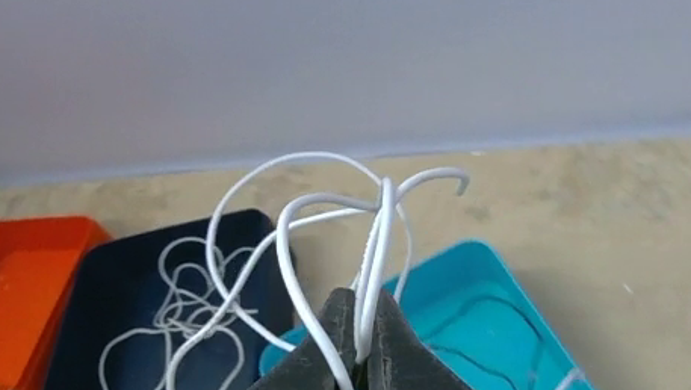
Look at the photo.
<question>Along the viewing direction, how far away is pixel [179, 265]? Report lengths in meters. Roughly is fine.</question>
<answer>0.61 meters</answer>
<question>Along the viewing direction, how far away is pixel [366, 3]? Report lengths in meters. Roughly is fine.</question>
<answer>0.50 meters</answer>
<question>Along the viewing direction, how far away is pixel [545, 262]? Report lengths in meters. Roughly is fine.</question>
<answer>0.50 meters</answer>
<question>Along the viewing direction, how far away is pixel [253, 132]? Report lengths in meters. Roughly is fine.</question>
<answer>0.65 meters</answer>
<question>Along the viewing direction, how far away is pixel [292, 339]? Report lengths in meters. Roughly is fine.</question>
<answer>0.51 meters</answer>
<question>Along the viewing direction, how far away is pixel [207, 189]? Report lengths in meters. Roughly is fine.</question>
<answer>0.68 meters</answer>
